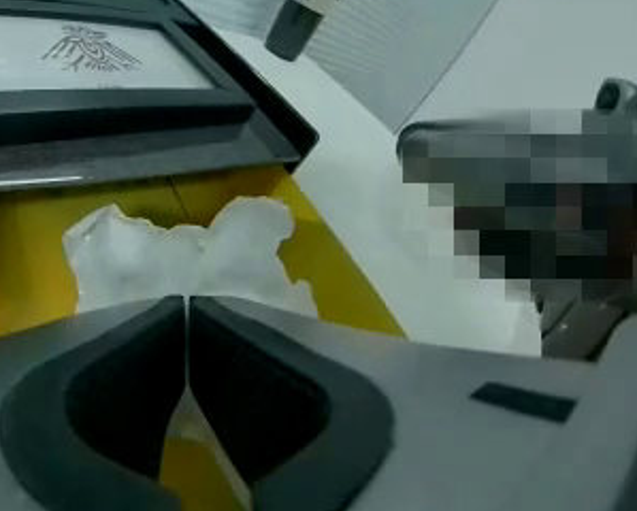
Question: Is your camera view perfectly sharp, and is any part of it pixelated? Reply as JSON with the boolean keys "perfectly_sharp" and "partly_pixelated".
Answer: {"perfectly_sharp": false, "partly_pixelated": true}

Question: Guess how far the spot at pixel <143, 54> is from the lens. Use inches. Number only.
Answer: 5.2

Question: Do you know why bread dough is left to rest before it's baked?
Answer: So the yeast can make it rise

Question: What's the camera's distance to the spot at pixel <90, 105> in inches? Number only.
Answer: 3.5

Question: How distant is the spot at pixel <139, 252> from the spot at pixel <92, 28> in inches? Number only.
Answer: 5.3

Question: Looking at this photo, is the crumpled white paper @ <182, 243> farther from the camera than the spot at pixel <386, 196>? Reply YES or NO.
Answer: NO.

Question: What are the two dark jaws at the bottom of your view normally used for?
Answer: Gripping and picking up objects

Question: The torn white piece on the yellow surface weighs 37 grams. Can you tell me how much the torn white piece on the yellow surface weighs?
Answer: 37 grams

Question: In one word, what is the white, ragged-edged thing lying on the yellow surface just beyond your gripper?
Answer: Paper

